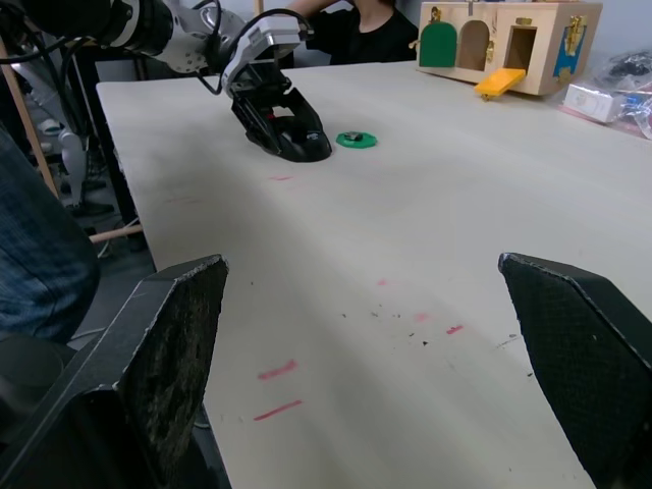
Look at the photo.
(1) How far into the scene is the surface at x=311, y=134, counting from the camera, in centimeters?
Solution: Looks like 43.5 centimeters.
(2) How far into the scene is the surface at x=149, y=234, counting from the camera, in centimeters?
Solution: Looks like 30.4 centimeters.
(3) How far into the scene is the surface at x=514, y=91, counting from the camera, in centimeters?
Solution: Looks like 73.2 centimeters.
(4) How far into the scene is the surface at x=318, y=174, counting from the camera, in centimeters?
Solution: Looks like 39.8 centimeters.
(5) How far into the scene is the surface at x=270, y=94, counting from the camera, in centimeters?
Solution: Looks like 44.3 centimeters.
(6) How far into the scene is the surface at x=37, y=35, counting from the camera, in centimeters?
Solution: Looks like 36.4 centimeters.
